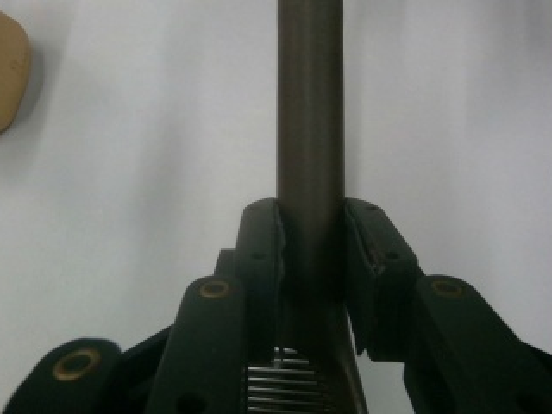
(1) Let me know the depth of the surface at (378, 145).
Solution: 8.3 inches
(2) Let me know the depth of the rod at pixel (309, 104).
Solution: 3.3 inches
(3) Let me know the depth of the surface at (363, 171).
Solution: 8.2 inches
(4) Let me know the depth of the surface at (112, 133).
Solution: 8.3 inches
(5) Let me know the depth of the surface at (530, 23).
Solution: 9.2 inches
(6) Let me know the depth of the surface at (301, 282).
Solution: 3.4 inches
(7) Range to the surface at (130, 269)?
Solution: 7.6 inches
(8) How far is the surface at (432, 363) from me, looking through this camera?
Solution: 2.5 inches
